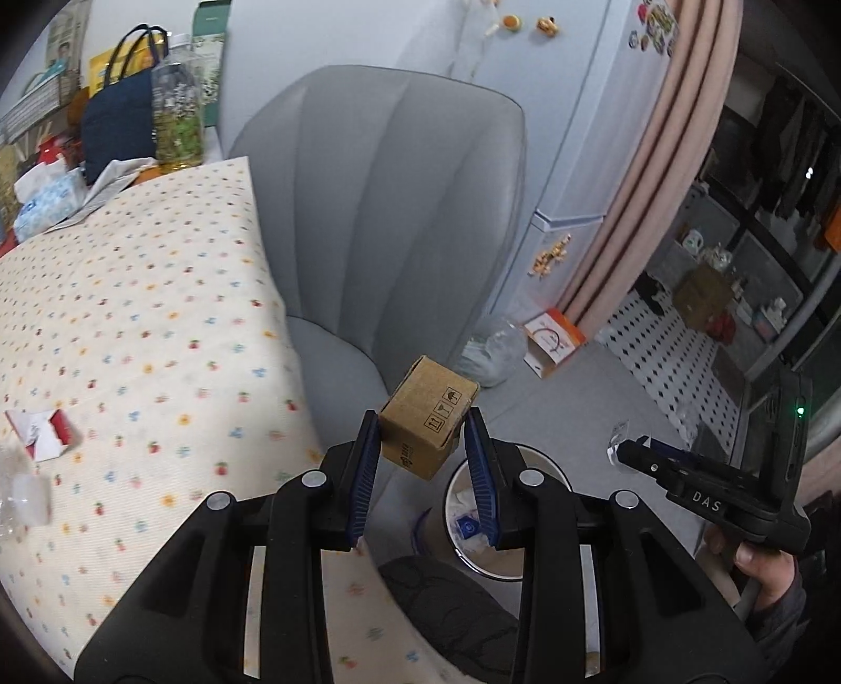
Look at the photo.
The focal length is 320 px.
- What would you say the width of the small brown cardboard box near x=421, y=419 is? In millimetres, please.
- Approximately 28mm
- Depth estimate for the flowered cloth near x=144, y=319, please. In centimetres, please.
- Approximately 17.3cm
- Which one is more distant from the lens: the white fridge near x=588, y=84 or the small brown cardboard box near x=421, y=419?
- The white fridge
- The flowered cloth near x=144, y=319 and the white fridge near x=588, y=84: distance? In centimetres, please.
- Approximately 91.7cm
